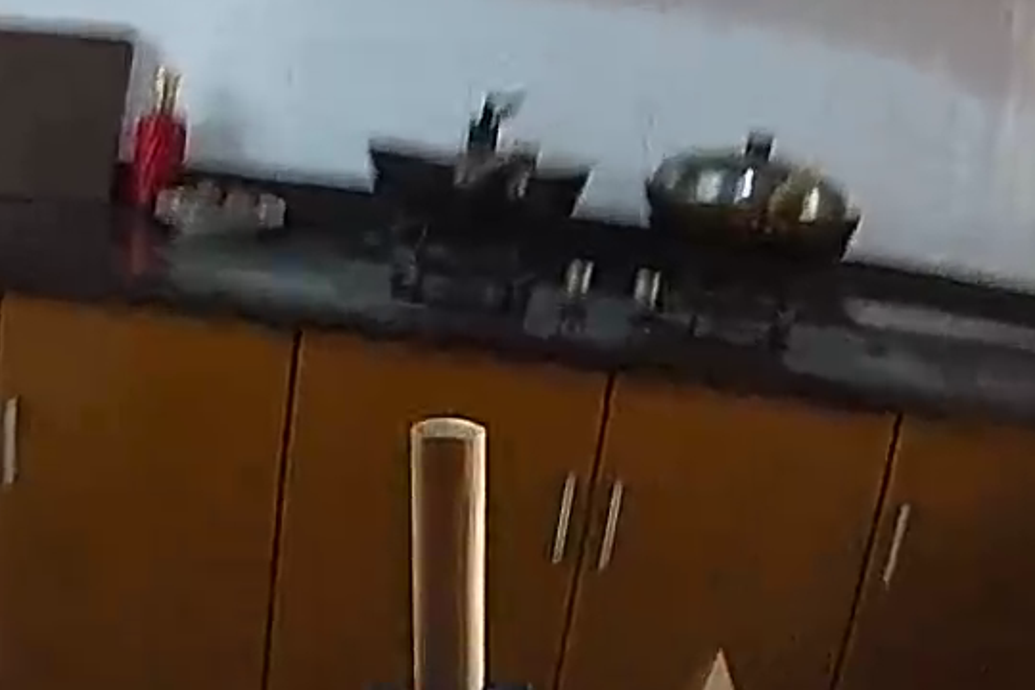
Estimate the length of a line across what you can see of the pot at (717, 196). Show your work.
Actual size ≈ 28.1 cm
Edge pixels: (649, 177), (847, 201)
Size in the image = √((847 - 649)² + (201 - 177)²) = 199 px
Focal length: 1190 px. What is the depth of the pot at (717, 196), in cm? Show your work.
Distance = focal length · actual size / size in the image = 1190 · 28.1 / 199 = 168.0 cm
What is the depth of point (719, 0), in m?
1.83
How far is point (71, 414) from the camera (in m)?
1.41
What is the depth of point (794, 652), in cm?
150.1
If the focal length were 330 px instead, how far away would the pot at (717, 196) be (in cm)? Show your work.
Distance = focal length · actual size / size in the image = 330 · 28.1 / 199 = 46.6 cm
